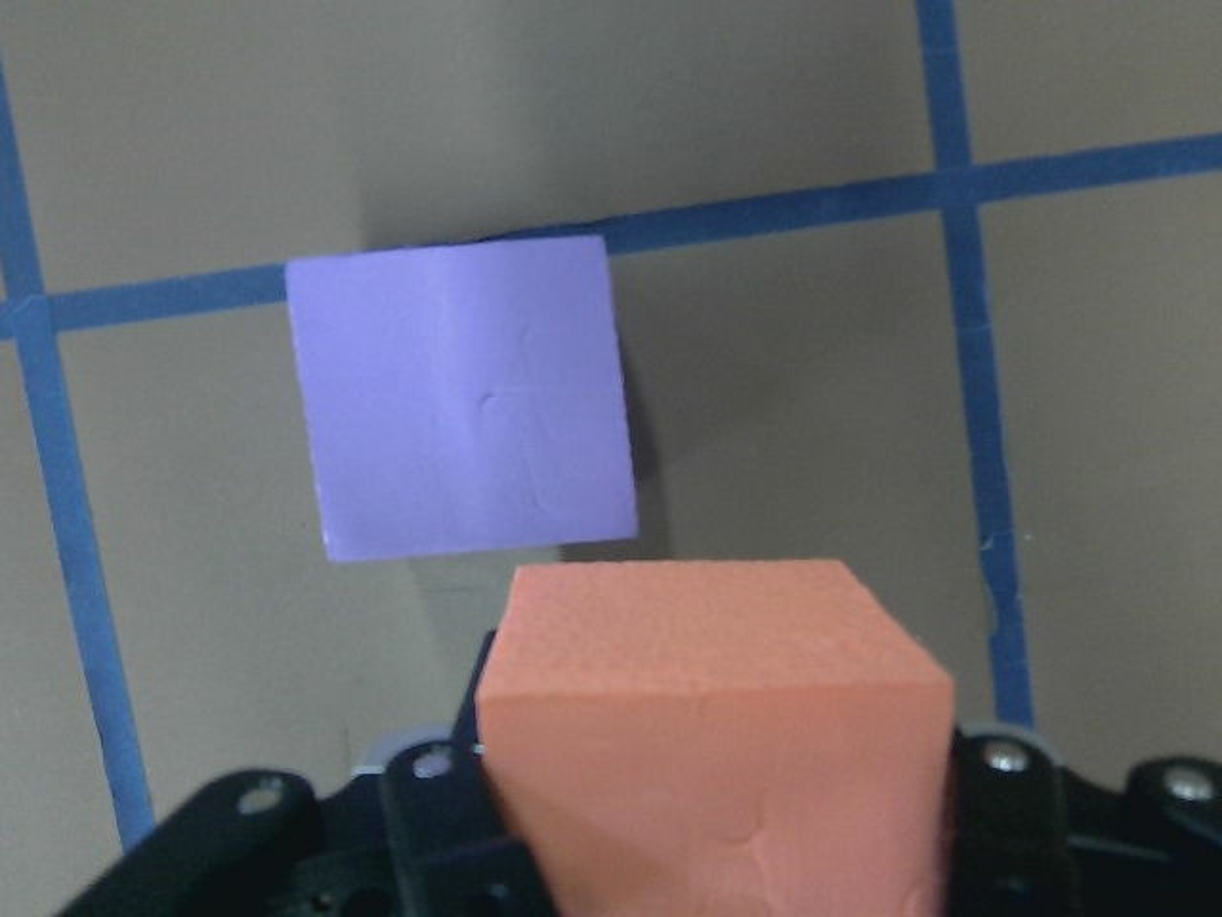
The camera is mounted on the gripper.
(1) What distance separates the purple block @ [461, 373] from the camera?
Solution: That's 17.3 centimetres.
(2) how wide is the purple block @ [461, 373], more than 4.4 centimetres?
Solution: yes
